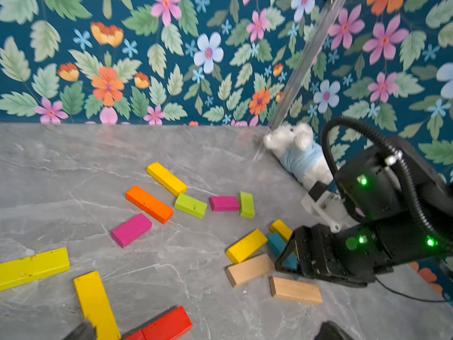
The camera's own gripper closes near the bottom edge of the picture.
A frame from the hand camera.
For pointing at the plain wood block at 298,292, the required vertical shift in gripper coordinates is down.
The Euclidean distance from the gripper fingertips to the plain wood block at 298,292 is 0.343 meters.
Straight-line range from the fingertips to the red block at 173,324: 0.226 meters.
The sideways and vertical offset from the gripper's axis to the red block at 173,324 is 0.049 meters left and 0.175 meters down.
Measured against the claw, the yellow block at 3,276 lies left.
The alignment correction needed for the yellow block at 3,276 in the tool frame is 0.251 meters left and 0.110 meters down.
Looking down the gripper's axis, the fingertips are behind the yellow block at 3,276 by 0.146 meters.
